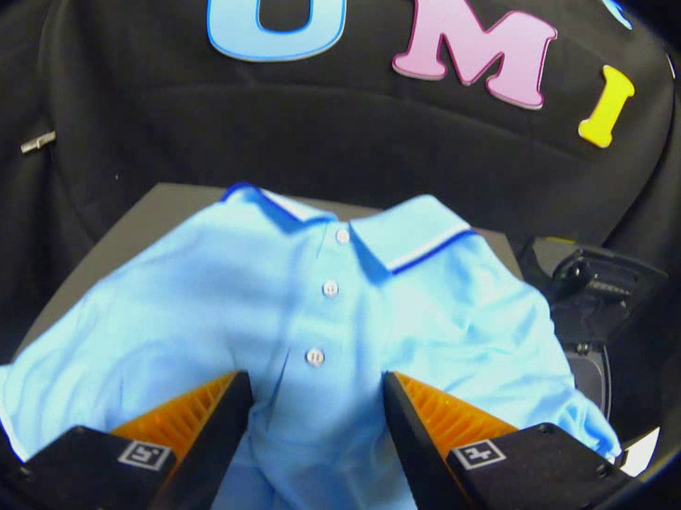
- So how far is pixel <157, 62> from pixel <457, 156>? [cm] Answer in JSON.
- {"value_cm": 80.2}
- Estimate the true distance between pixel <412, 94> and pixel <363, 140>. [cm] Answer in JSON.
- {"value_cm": 17.7}
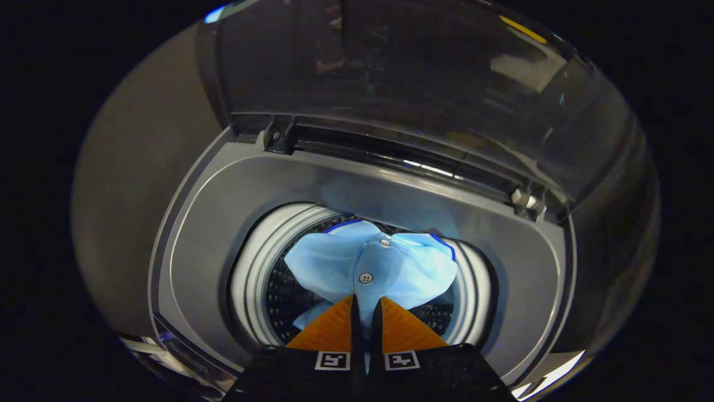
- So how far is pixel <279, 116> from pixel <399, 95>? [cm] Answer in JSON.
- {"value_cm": 11.2}
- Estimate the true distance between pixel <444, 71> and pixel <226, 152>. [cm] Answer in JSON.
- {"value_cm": 20.9}
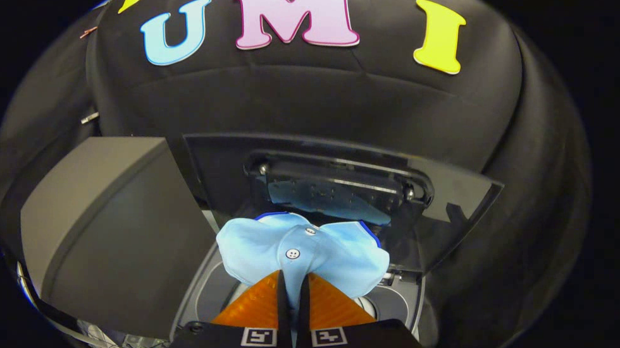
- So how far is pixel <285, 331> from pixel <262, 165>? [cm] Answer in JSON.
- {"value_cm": 20.6}
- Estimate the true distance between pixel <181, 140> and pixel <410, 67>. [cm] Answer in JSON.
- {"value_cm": 95.8}
